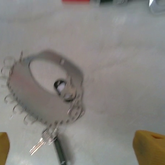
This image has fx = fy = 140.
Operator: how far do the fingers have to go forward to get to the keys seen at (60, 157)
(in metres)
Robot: 0.068 m.
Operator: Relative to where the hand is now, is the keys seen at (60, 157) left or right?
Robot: Left.
